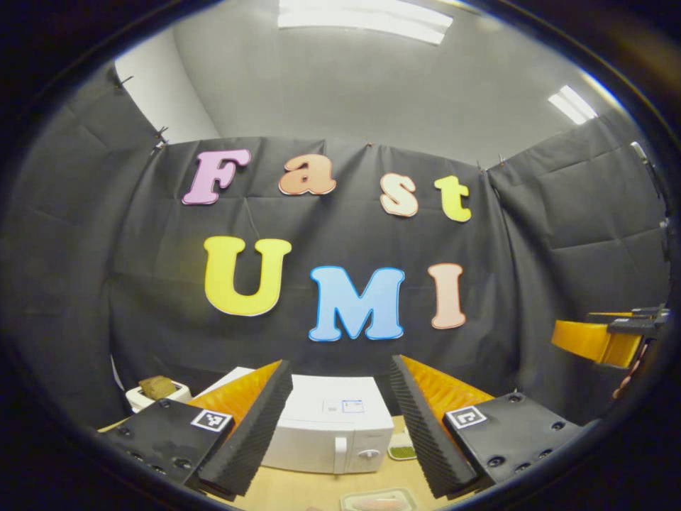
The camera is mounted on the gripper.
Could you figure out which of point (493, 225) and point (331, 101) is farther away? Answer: point (331, 101)
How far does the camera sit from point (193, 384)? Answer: 59.5 centimetres
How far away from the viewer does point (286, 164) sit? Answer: 100.4 centimetres
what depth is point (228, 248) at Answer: 81.9 centimetres
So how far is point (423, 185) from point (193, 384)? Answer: 149.0 centimetres
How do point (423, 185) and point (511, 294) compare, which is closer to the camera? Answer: point (511, 294)
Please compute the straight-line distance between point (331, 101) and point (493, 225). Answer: 220.0 centimetres
